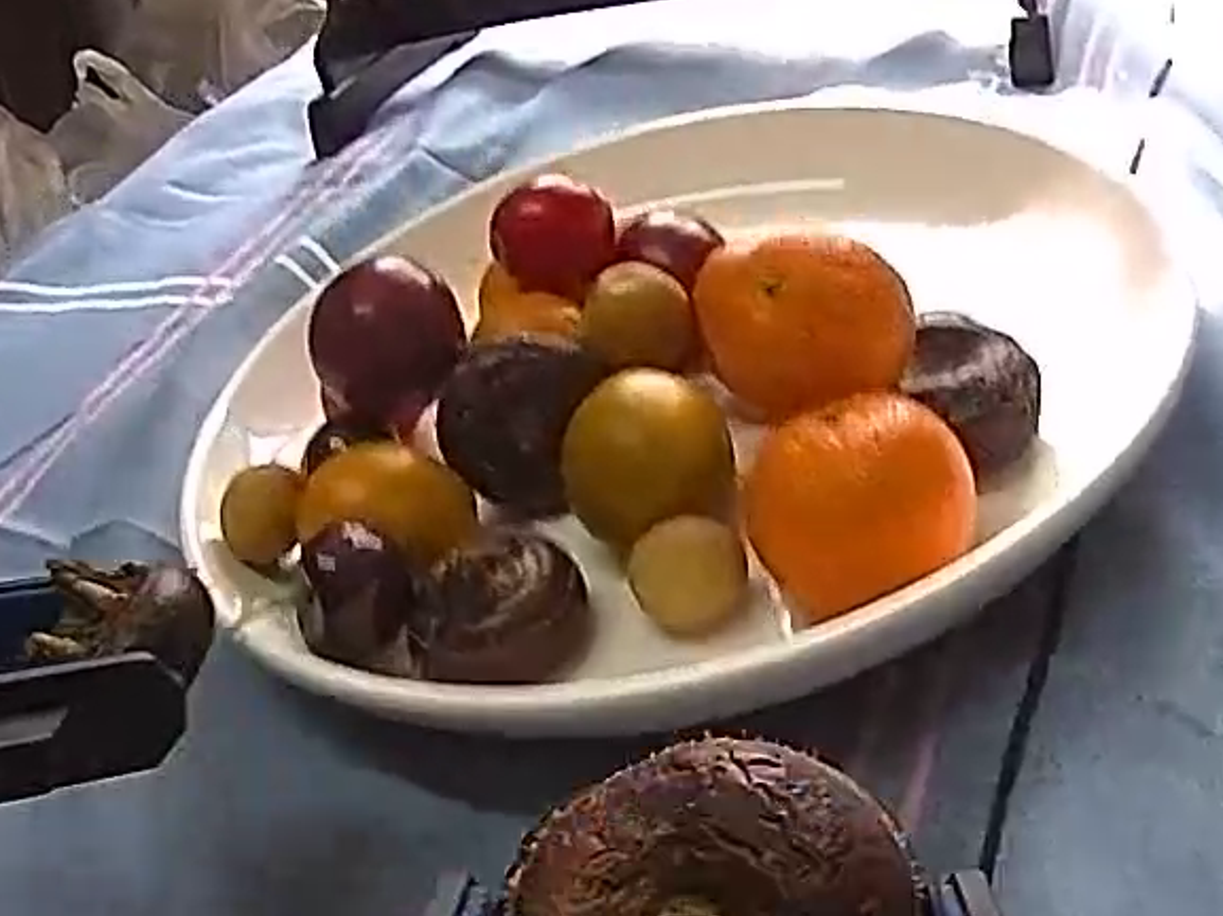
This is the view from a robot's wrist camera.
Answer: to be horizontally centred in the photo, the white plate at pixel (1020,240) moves left.
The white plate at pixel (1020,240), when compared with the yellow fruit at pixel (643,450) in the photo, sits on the right.
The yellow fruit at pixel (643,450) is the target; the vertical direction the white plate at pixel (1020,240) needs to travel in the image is down.
